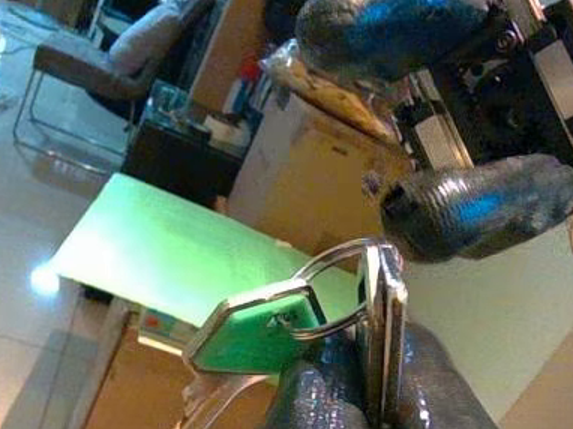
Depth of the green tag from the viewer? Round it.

10 cm

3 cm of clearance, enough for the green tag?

yes

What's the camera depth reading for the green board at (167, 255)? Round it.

89 cm

